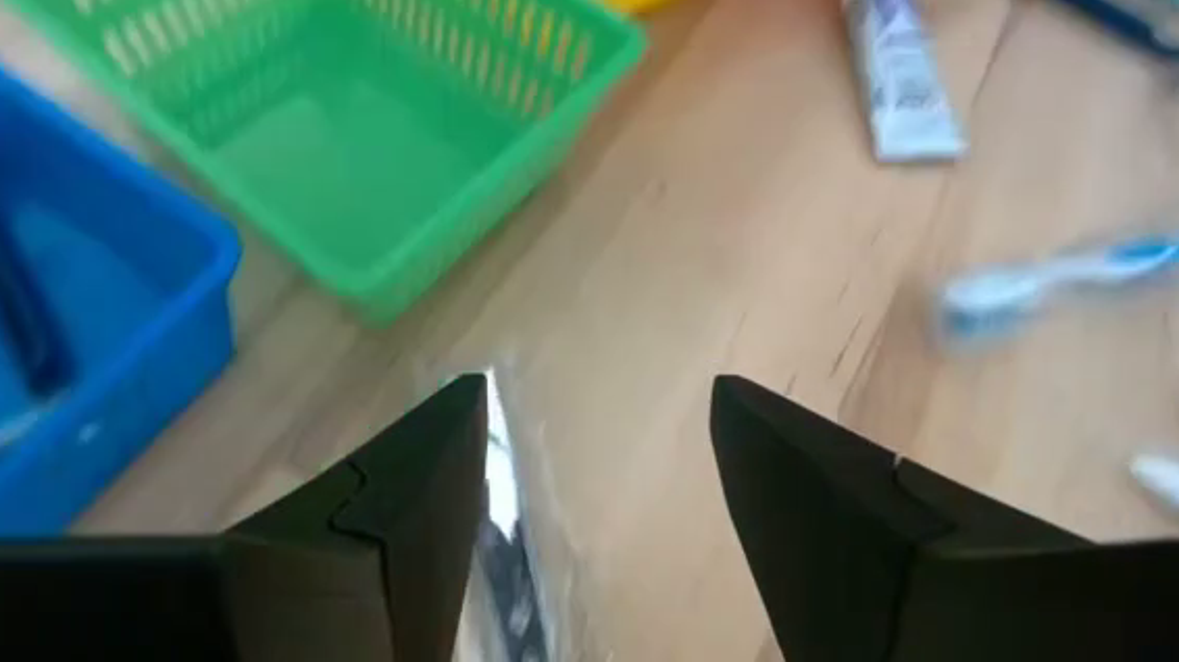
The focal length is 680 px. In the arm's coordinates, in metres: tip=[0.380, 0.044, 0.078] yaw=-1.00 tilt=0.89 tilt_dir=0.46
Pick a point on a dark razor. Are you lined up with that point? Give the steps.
Dark razor: pixel (3, 288)
Where the gripper would land if lowered vertically: (541, 522)
Gap right in the picture ≈ -0.156 m
Gap up in the picture ≈ 0.059 m
Picture right, in the arm's axes = (cos(yaw), sin(yaw)) = (cos(-1.00), sin(-1.00)) = (0.540, -0.841)
Picture up, in the arm's axes = (-sin(yaw), cos(yaw)) = (0.841, 0.540)
Move = gap right · picture right + gap up · picture up = -0.156 · (0.540, -0.841) + 0.059 · (0.841, 0.540) = (-0.035, 0.163) m
New position = tip + move = (0.380, 0.044) + (-0.035, 0.163) = (0.345, 0.207) m
Length of the move = √((-0.035)² + 0.163²) = 0.167 m
Lined up (within 0.02 m)? 0.167 ≥ 0.02, so no
